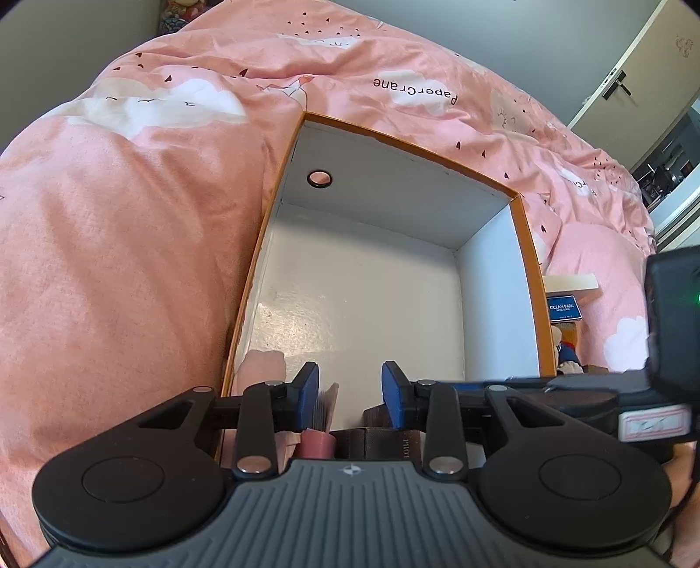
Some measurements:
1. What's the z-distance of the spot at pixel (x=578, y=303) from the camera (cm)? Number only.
40.4
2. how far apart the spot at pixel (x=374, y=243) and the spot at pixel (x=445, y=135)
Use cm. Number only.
31.2
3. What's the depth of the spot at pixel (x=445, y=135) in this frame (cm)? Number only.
50.2
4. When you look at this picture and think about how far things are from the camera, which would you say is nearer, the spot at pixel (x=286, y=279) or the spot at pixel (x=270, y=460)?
spot at pixel (x=270, y=460)
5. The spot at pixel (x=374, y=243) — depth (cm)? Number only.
33.2
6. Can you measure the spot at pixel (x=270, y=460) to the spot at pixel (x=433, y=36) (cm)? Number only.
198.7
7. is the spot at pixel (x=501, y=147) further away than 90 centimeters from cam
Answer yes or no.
No.
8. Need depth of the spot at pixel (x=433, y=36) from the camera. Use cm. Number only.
134.2
